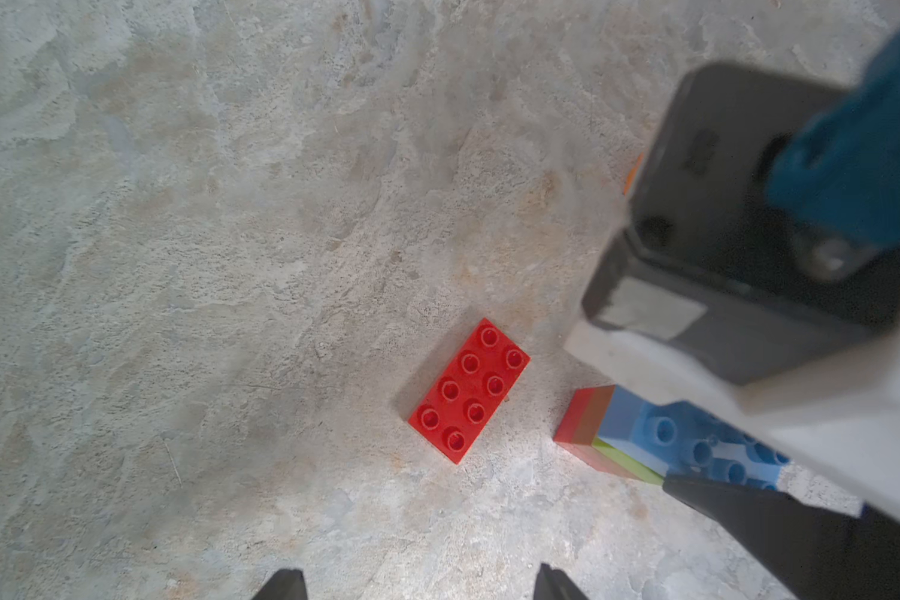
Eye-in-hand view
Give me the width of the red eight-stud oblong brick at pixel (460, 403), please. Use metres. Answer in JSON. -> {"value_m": 0.031}
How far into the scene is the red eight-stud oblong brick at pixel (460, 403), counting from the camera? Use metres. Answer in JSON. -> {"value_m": 0.193}
